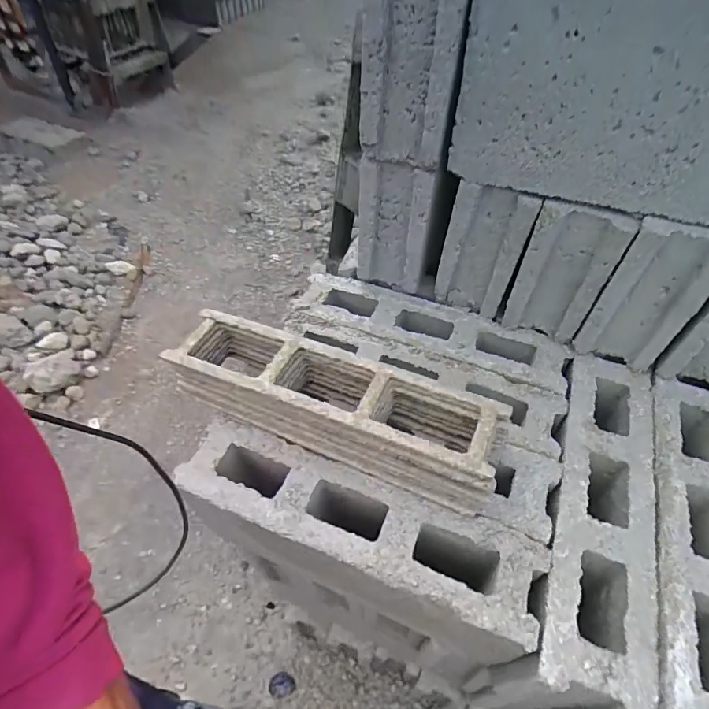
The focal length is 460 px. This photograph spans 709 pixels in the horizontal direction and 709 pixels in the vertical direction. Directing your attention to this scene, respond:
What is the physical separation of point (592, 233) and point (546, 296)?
0.106 m

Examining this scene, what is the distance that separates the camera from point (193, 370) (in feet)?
1.722

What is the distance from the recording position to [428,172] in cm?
52.7

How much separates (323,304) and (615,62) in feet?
1.459

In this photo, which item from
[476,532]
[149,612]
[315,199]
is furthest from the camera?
[315,199]

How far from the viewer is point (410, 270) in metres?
0.652

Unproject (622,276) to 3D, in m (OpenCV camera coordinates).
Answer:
(0.308, -0.089, 0.526)

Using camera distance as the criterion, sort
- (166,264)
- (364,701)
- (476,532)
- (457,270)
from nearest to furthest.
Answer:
1. (476,532)
2. (457,270)
3. (364,701)
4. (166,264)

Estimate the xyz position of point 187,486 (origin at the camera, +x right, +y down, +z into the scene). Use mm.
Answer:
(-185, 146, 506)

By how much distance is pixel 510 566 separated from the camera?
1.454 feet

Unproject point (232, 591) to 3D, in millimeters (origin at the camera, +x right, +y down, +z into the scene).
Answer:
(-314, 612, 1184)

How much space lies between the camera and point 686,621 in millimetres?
413

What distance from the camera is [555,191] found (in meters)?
0.504

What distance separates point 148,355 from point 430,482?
150.5 cm

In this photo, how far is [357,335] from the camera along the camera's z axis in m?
0.652

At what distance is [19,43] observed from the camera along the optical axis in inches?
79.17

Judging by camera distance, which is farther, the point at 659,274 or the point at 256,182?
the point at 256,182

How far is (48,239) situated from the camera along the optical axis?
6.666 ft

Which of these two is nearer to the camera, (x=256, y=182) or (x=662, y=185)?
(x=662, y=185)

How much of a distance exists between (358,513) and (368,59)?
1.547 feet

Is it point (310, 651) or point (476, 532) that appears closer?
point (476, 532)

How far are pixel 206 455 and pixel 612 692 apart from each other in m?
0.448

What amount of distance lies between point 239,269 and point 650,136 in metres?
1.911
